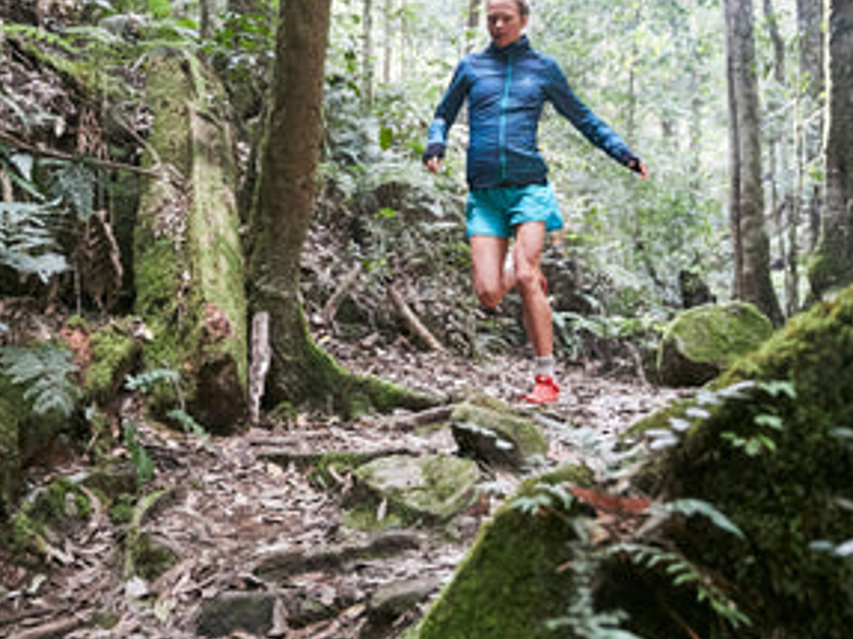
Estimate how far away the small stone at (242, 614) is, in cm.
306.6
